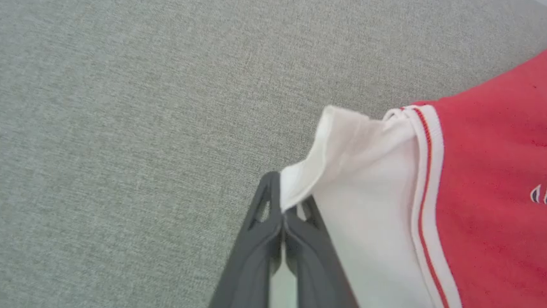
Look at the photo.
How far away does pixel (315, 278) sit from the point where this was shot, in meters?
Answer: ~0.068 m
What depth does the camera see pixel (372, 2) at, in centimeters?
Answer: ~23.3 cm
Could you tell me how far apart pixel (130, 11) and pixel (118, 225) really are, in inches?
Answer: ~5.1 in
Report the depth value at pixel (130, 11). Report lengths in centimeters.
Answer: ~19.5 cm
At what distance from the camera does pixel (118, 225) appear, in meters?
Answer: ~0.148 m
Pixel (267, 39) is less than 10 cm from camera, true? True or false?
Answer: false
